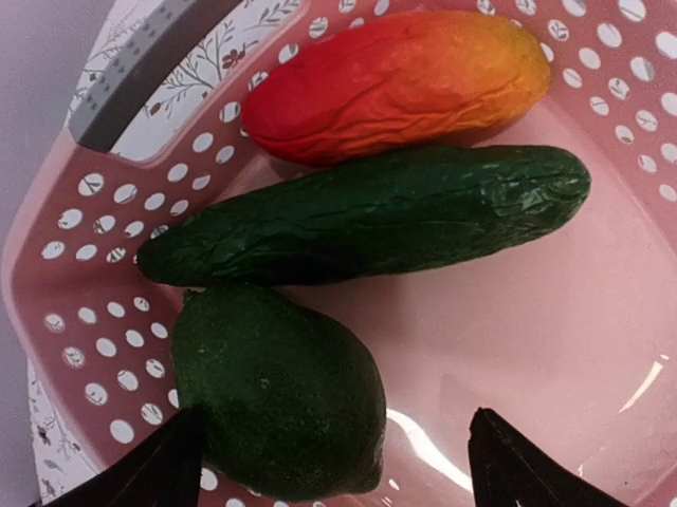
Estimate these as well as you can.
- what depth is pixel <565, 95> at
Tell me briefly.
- About 0.116 meters.
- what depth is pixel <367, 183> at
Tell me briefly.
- About 0.109 meters.
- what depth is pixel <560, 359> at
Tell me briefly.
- About 0.126 meters.
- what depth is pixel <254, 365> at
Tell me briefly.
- About 0.092 meters.
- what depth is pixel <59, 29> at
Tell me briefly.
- About 0.194 meters.
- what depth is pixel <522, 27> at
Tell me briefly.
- About 0.107 meters.
